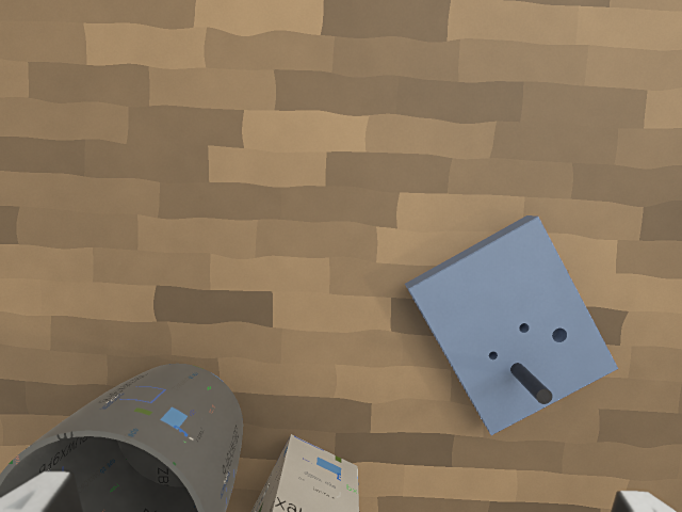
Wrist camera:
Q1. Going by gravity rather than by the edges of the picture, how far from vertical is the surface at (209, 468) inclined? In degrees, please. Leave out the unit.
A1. 1

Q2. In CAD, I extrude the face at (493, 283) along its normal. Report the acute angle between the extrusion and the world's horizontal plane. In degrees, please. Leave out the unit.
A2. 90

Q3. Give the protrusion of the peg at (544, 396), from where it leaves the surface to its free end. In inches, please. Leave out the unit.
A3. 1.3

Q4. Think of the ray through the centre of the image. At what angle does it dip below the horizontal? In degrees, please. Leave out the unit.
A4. 83

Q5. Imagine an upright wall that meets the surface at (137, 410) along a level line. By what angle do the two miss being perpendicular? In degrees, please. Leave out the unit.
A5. 89

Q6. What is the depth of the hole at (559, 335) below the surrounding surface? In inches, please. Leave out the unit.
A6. 0.4

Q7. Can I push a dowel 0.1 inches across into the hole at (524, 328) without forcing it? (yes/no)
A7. Yes.

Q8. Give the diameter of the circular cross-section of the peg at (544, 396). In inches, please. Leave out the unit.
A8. 0.3

